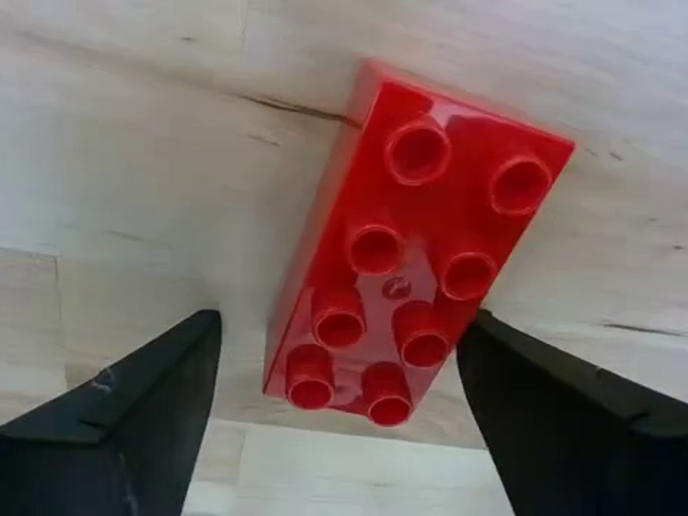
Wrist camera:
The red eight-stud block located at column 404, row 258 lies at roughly 8 cm from the camera.
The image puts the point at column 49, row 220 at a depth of 8 cm.
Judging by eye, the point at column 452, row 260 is 8 cm from the camera.
